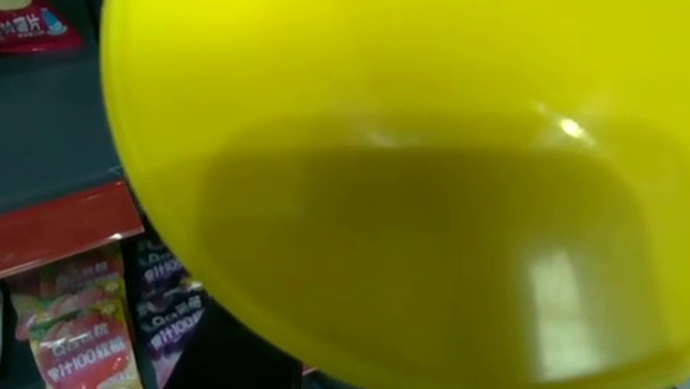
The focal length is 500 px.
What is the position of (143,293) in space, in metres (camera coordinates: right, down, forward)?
(-0.291, 0.143, 0.721)

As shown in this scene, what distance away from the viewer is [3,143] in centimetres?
34.5

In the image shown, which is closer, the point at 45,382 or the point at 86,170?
the point at 86,170

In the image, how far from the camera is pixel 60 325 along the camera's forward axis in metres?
0.660

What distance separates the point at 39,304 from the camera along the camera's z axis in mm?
699

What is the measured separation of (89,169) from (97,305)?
42.7 centimetres

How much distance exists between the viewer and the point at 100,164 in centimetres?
32.9

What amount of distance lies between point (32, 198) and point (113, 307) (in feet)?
1.366

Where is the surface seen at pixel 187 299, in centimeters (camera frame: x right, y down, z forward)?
(-22.3, 15.0, 70.9)

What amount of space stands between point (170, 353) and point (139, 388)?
0.055 meters

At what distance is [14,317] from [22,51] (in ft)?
1.534

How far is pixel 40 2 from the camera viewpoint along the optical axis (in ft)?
1.309

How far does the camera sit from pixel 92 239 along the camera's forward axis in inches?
13.03

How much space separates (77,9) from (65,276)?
42.9cm

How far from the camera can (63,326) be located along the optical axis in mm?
658

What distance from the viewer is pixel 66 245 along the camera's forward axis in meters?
0.326

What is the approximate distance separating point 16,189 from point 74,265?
482mm

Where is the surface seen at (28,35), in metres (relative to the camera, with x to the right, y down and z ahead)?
(-0.256, -0.128, 0.402)

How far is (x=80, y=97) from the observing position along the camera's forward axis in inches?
14.85

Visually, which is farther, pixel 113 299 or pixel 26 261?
pixel 113 299

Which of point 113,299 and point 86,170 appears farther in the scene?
point 113,299
